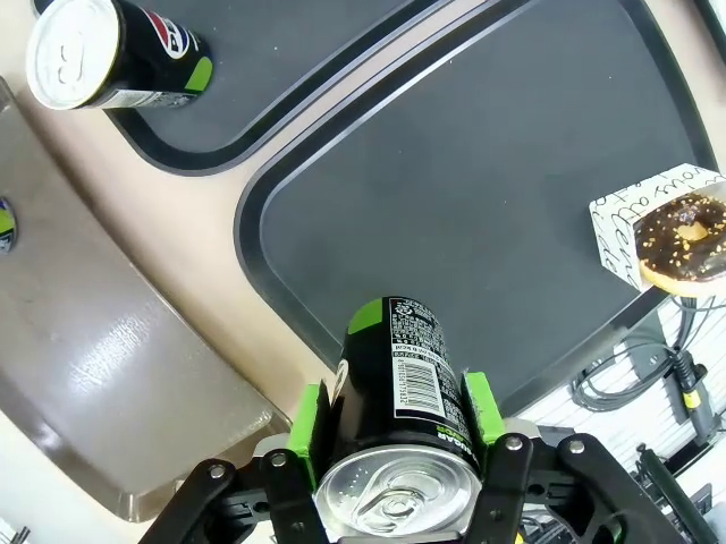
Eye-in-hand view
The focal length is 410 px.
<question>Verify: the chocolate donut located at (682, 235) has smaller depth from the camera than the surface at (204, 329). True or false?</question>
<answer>True.</answer>
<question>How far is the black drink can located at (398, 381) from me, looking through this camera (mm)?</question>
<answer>126 millimetres.</answer>
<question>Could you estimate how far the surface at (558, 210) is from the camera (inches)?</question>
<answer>10.2 inches.</answer>
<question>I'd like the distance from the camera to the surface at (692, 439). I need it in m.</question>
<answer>0.595 metres.</answer>
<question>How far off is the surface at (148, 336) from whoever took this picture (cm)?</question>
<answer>28.5 centimetres.</answer>
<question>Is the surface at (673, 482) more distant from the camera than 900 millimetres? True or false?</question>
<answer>False.</answer>
